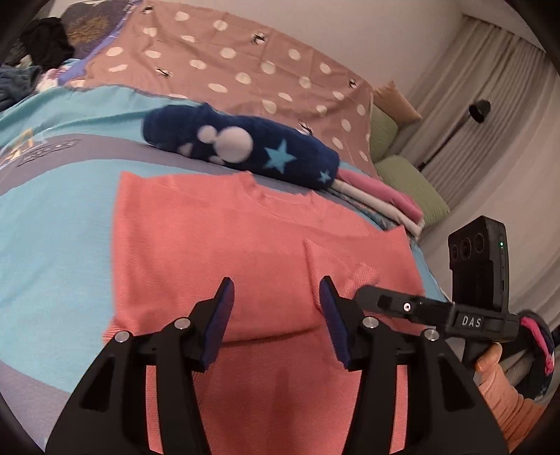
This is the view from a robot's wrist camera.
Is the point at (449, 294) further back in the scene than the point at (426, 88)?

no

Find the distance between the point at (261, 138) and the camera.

32.5 centimeters

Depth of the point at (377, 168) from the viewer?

122.8 centimeters

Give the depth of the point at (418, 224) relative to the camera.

36.6 centimeters

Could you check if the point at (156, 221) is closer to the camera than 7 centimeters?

no

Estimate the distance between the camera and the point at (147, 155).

25.3 centimeters

